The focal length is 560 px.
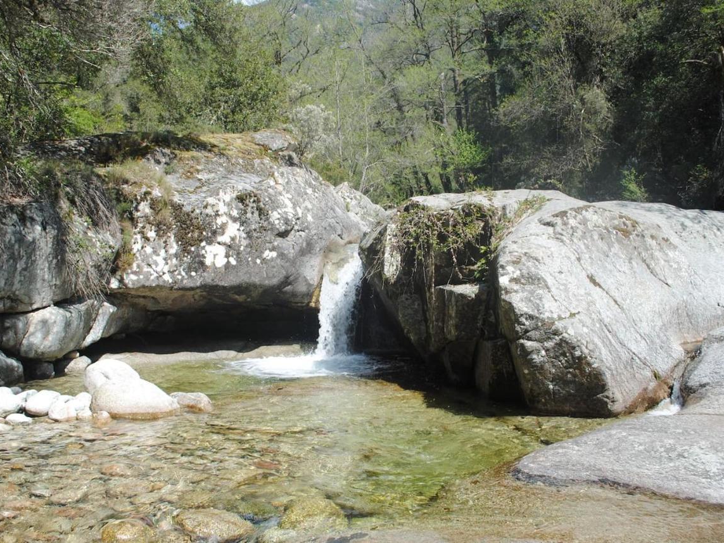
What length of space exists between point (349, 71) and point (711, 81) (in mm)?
18371

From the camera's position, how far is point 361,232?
1364cm

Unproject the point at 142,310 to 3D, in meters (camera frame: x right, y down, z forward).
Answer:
(-4.33, 0.76, 11.00)

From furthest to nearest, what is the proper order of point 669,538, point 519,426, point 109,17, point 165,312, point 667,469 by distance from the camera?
1. point 165,312
2. point 109,17
3. point 519,426
4. point 667,469
5. point 669,538

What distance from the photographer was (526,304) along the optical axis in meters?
6.63

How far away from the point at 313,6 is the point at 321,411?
4401 centimetres

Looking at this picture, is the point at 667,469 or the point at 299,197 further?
the point at 299,197

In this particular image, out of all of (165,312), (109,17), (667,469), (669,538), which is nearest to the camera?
(669,538)

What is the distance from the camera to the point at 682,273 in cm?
820

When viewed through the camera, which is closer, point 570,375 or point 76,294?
point 570,375

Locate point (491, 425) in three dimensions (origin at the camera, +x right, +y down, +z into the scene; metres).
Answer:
(1.48, 1.77, 6.47)

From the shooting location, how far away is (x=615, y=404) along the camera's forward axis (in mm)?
6376

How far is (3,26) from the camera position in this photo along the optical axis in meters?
7.68

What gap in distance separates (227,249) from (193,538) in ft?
24.4

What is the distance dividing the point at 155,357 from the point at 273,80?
9327 millimetres

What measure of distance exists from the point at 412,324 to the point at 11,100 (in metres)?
7.04

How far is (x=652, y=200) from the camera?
1962cm

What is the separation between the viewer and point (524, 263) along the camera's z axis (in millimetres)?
6901

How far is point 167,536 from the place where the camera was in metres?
3.80

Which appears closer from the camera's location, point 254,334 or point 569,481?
point 569,481

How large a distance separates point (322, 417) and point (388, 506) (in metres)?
2.79

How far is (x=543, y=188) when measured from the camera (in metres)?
25.6

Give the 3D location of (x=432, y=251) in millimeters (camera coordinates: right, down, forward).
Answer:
(1103, -309, 8855)
